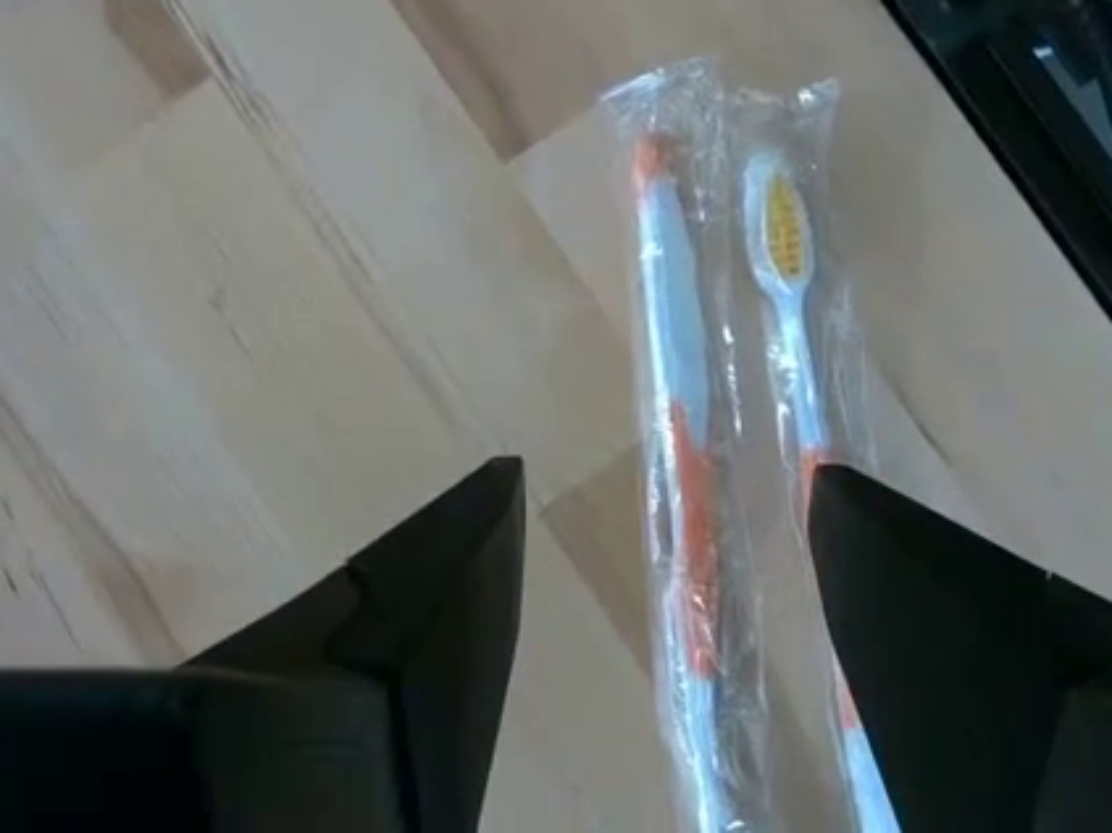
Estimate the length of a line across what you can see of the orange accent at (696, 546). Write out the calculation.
Physical size ~ 5.3 cm
Edges: (692, 436), (702, 673)
Size in the image = sqrt((702 - 692)**2 + (673 - 436)**2) = 237 px
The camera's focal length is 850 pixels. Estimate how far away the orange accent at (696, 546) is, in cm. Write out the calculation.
Distance from the camera = focal length * physical size / size in the image = 850 * 5.3 / 237 = 19.0 cm
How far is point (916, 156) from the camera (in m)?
0.20
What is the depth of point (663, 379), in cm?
19.5
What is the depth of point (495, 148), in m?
0.20
